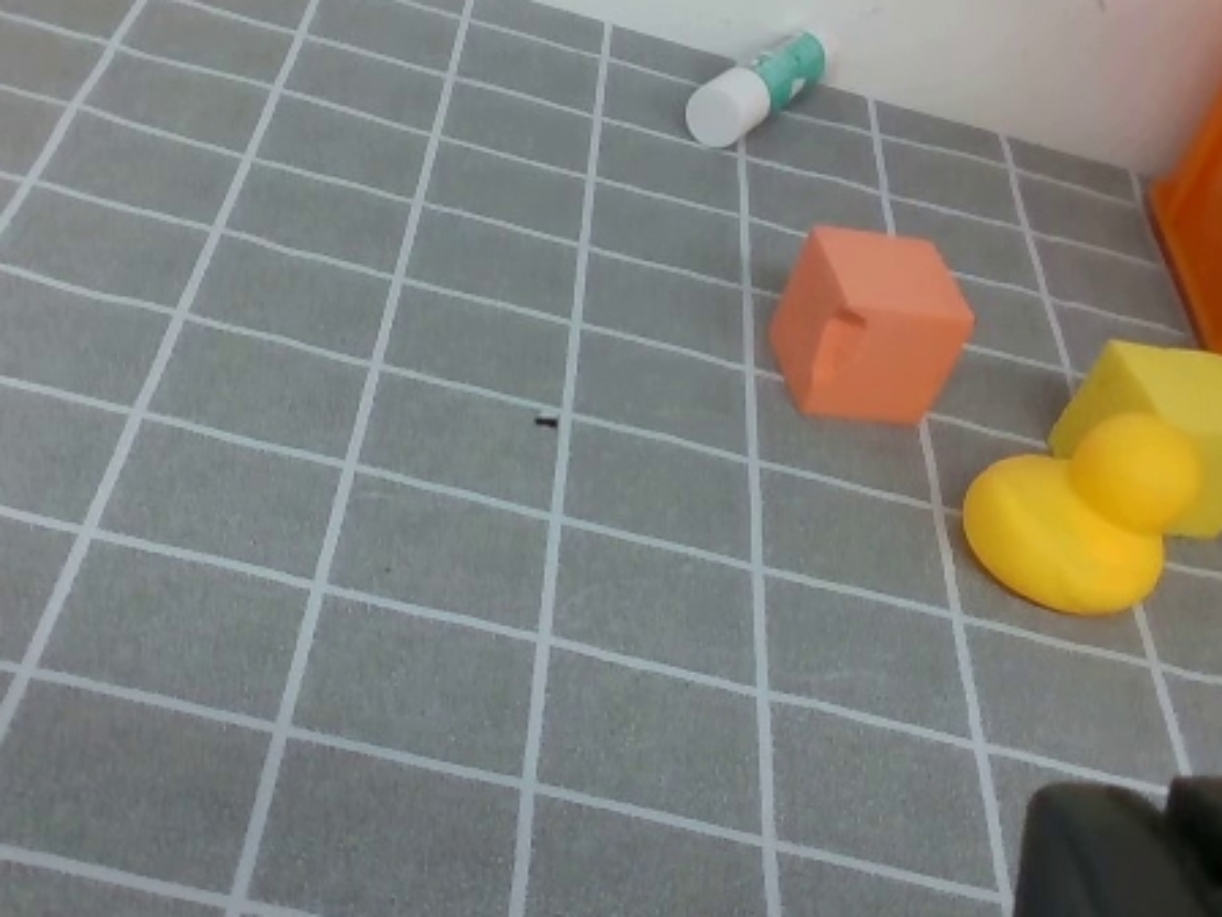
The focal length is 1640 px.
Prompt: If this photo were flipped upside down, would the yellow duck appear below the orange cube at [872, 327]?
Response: No.

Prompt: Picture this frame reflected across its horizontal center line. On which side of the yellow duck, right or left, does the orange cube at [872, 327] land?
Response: Left.

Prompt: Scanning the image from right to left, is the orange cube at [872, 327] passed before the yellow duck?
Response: No.

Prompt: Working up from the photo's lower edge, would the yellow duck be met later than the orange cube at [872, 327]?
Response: No.

